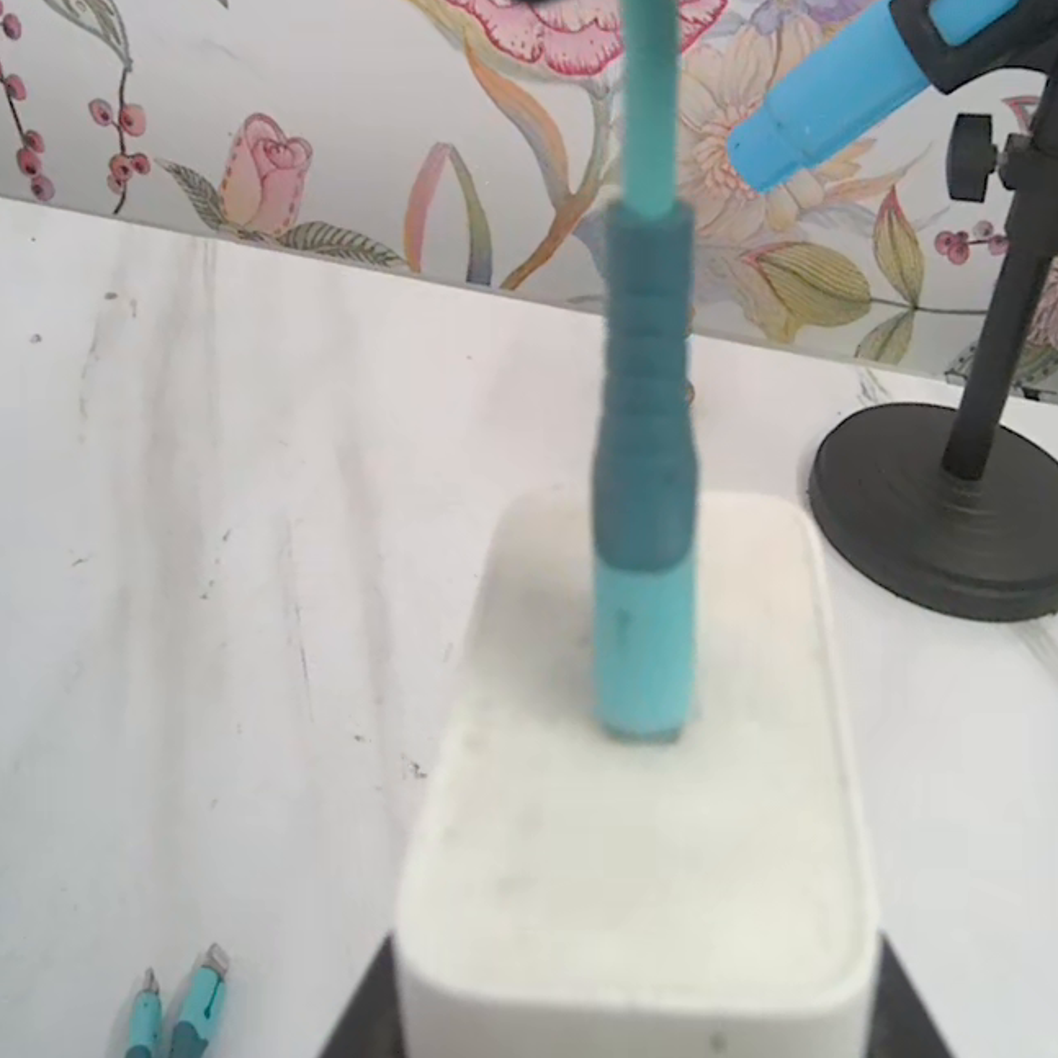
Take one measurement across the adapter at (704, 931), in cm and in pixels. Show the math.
Physical size ≈ 3.0 cm
Opposite edges: (394, 931), (878, 931)
Apparent size = 878 − 394 = 484 px
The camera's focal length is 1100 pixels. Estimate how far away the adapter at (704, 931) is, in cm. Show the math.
Distance from the camera = focal length × physical size / apparent size = 1100 × 3.0 / 484 = 6.8 cm
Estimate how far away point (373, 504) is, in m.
0.406
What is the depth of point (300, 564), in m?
0.376
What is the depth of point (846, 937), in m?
0.069
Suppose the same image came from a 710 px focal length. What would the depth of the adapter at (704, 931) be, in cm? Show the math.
Distance from the camera = focal length × physical size / apparent size = 710 × 3.0 / 484 = 4.4 cm
